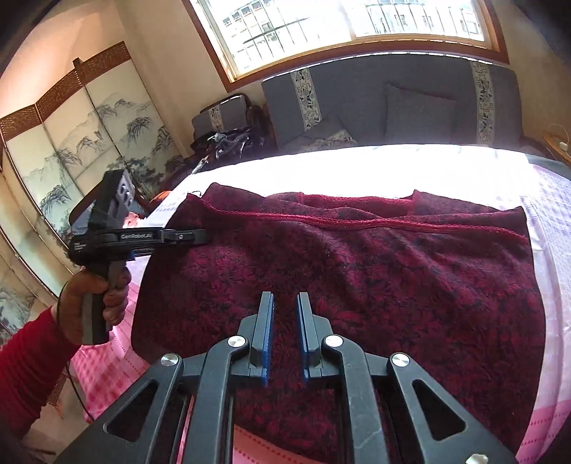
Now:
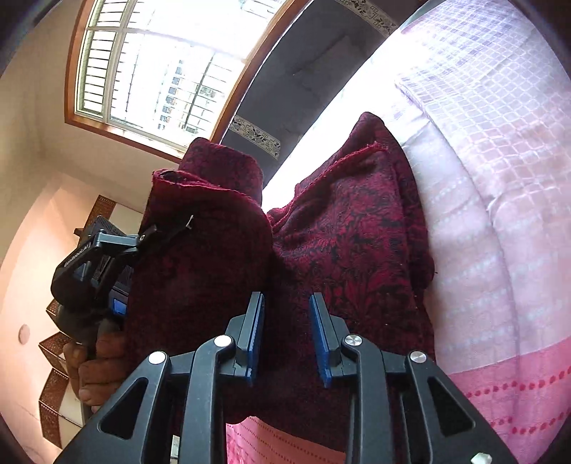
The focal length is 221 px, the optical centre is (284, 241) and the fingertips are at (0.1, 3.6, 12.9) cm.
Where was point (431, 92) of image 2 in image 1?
[551, 236]
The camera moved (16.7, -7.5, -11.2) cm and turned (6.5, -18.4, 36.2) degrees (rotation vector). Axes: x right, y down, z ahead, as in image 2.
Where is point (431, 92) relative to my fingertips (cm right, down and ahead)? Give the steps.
Match in image 1: (551, 236)
Lens distortion: too large to triangulate
Estimated depth ≈ 13.7 cm
Right of the camera ≈ 14.0 cm
Down from the camera ≈ -14.1 cm
Offset = (right, down, depth) − fingertips = (14.0, -14.1, 13.7) − (0.1, 3.6, 12.9) = (13.9, -17.7, 0.8) cm
Between the fingers? no
